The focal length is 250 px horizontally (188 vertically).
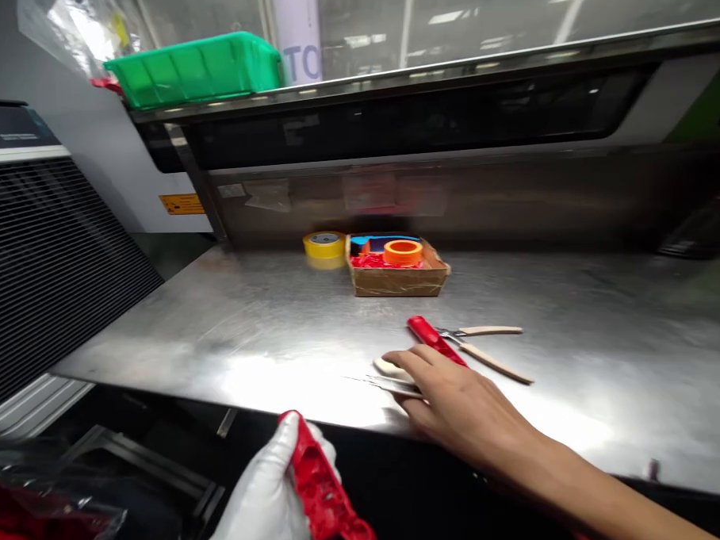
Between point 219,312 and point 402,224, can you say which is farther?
point 402,224

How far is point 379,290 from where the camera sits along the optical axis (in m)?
0.479

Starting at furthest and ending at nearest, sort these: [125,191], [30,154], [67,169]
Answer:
[125,191], [67,169], [30,154]

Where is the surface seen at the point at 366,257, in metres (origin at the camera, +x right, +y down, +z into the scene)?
(0.013, -0.040, 0.612)

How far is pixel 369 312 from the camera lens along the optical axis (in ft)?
1.473

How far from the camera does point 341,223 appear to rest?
0.687 metres

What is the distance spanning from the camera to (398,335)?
1.344 feet

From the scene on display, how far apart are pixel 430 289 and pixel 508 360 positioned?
16.5cm

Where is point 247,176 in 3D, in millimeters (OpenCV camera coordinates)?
(-275, -309, 581)

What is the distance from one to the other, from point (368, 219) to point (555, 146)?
43.7cm

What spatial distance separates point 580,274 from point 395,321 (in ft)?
1.355

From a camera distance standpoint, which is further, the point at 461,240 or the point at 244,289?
the point at 461,240

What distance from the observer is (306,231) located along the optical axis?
705 millimetres

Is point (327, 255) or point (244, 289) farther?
point (327, 255)

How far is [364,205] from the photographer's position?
0.641 m

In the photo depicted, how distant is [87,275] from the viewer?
0.513m

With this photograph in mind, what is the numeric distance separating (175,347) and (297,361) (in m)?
0.203

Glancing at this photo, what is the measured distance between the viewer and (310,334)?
391 millimetres

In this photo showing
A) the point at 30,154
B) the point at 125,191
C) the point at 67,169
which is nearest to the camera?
the point at 30,154

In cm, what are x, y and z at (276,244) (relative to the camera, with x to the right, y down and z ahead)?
(-24.6, -10.2, 72.0)

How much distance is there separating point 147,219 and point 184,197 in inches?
8.59

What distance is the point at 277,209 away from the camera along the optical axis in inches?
24.71

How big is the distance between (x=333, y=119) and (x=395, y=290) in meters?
0.715
